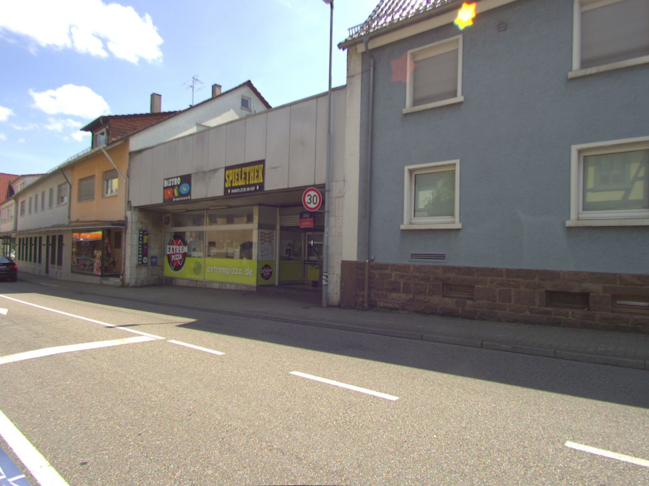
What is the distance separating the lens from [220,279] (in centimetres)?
1612

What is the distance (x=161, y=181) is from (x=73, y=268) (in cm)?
1072

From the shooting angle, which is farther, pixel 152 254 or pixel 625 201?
pixel 152 254

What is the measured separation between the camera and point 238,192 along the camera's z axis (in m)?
13.5

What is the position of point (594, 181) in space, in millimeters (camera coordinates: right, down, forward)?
(4928, -1104, 7666)

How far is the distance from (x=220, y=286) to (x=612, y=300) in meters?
12.8

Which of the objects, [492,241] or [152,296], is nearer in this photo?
[492,241]

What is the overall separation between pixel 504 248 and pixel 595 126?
2.61m

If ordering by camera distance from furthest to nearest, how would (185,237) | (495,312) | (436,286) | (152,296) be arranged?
(185,237) > (152,296) > (436,286) > (495,312)

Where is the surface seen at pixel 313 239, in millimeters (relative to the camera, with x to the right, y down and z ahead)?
(-538, -144, 19301)

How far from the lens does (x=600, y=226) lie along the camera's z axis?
746 cm

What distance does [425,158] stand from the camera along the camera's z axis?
9404mm

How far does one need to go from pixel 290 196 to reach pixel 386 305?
16.5ft

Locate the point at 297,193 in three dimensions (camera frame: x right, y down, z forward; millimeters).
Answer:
(-861, -1497, 12643)

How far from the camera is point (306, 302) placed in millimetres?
12178

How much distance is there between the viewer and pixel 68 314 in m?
10.5

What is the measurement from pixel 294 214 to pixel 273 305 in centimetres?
447

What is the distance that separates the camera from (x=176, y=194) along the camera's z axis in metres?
15.8

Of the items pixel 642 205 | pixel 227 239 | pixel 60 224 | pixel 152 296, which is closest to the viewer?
pixel 642 205

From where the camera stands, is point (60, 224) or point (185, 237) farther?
point (60, 224)

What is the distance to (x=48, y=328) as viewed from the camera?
7901 mm

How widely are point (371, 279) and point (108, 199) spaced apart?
51.6 ft

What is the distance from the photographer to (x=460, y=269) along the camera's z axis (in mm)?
8797
